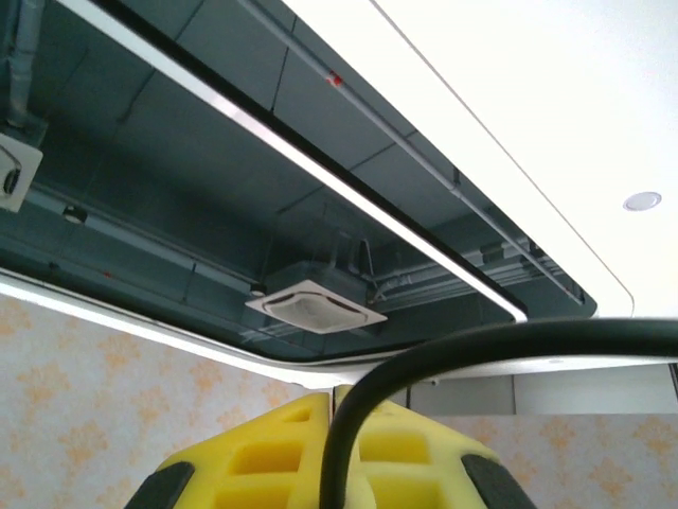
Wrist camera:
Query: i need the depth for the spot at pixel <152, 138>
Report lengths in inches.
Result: Around 112.6 inches
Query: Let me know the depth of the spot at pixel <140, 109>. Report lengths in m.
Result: Around 2.642 metres
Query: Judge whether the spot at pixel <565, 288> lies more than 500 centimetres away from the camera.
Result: No
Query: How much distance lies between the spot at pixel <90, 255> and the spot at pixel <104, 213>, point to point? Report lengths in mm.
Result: Around 491 millimetres
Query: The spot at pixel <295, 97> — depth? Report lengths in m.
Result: Around 2.289 metres
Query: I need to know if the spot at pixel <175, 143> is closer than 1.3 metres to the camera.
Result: No
